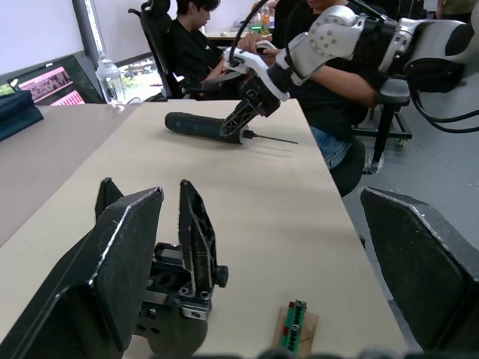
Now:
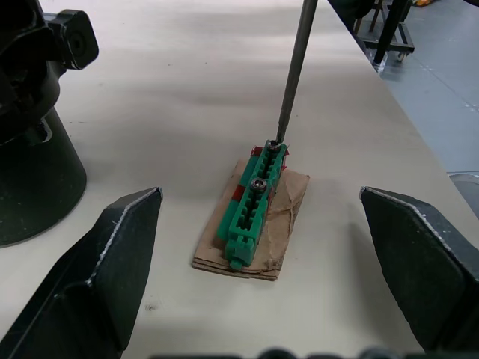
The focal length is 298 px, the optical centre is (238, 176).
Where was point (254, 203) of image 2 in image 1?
[293, 337]
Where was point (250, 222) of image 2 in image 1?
[292, 348]
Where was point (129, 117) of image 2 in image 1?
hidden
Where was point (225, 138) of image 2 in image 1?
[273, 292]
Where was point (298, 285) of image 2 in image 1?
out of view
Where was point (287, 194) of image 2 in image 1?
[307, 328]
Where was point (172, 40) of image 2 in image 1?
[230, 213]
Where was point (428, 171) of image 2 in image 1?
[380, 310]
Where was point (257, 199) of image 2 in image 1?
[295, 335]
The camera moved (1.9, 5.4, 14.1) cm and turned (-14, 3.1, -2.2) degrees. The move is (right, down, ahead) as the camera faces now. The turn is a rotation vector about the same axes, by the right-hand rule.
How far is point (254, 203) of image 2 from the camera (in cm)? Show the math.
In image 1: (293, 337)
Lens distortion: small
Without the rotation = (293, 337) rotated by (14, -3.1, 2.2) degrees = (268, 253)
Disparity in y = 253 − 203 = 50 px
Pixels from centre = 253 − 176 = 77 px
Depth = (focal length × move down − pixels from centre × move ahead) ÷ disparity = (298 × 5.4 − 77 × 14.1) ÷ 50 = (1609.2 − 1085.7) ÷ 50 = 523.5 ÷ 50 = 10.5 cm
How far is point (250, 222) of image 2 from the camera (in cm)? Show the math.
In image 1: (292, 348)
Lens distortion: small
Without the rotation = (292, 348) rotated by (14, -3.1, 2.2) degrees = (266, 262)
Disparity in y = 262 − 222 = 40 px
Pixels from centre = 262 − 176 = 86 px
Depth = (focal length × move down − pixels from centre × move ahead) ÷ disparity = (298 × 5.4 − 86 × 14.1) ÷ 40 = (1609.2 − 1212.6) ÷ 40 = 396.6 ÷ 40 = 9.9 cm
